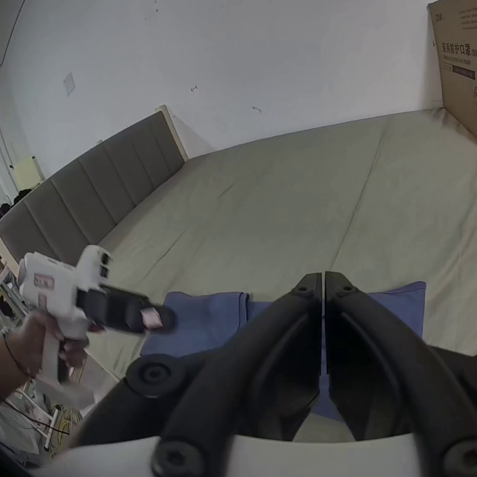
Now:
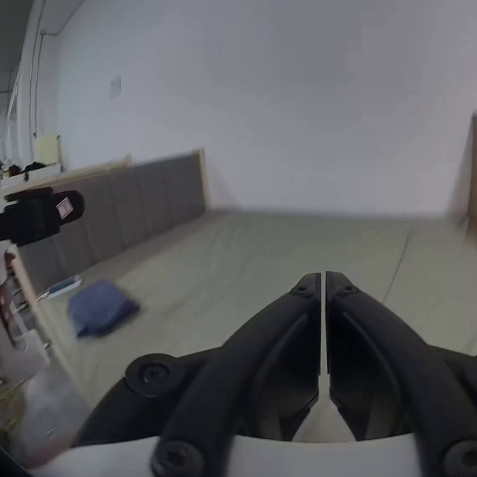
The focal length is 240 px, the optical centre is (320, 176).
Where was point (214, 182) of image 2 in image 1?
[184, 135]
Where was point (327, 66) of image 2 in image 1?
out of view
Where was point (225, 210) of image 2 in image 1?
[201, 156]
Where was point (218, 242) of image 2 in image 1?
[197, 187]
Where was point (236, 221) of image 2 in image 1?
[213, 164]
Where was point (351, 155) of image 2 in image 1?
[309, 68]
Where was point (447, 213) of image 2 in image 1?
[421, 107]
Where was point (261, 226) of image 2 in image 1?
[236, 161]
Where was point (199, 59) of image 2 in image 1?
[139, 23]
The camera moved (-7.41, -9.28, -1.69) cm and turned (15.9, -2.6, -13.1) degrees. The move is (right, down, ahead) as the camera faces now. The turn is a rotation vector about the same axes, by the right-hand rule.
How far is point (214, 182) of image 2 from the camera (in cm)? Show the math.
Same point in image 1: (184, 135)
Lens distortion: too large to triangulate
Depth: about 142.6 cm
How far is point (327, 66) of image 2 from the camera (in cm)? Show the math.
Same point in image 1: out of view, so can't triangulate
Depth: about 111.7 cm
